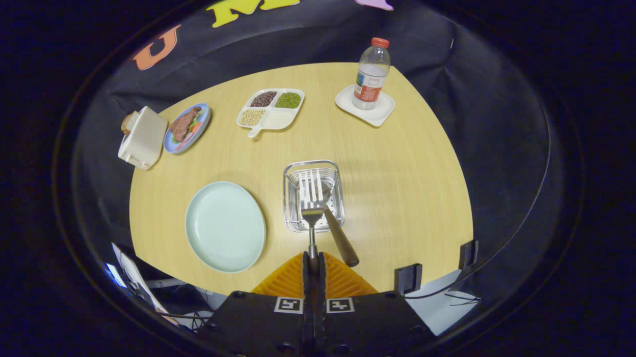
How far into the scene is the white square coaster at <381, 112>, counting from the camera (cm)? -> 34.8
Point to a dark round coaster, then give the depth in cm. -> not in the image
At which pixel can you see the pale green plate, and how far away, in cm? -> <224, 226>, 27.2 centimeters
